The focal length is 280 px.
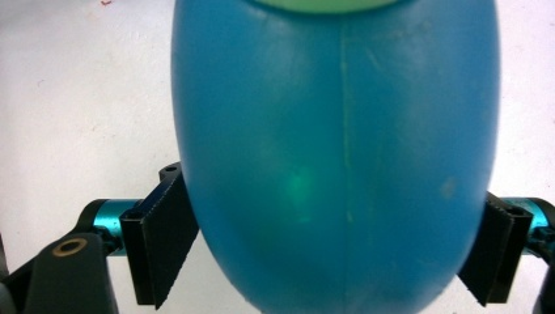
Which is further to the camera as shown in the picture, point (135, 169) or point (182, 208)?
point (135, 169)

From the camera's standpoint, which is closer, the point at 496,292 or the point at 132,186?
the point at 496,292

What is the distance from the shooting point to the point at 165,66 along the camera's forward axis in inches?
9.82

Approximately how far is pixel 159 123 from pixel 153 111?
0.042 ft

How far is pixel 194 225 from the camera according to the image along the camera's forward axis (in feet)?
0.309

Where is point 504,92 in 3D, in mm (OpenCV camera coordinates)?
(170, -49, 210)

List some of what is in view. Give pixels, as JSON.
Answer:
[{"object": "bottle", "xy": [327, 162]}]

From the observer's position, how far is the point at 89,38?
10.64 inches

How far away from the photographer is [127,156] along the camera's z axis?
0.727 ft

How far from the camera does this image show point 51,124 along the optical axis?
0.239 meters

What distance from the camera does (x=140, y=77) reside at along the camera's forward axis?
0.248m

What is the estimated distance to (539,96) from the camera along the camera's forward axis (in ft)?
0.677

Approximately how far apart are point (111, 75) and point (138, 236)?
0.237m

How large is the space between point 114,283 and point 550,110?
0.326 metres

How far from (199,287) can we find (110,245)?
12.8 cm

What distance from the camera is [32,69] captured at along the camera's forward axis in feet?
0.864

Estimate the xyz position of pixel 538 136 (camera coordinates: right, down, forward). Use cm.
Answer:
(18.2, -1.5, 19.6)

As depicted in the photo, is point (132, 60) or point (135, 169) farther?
point (132, 60)
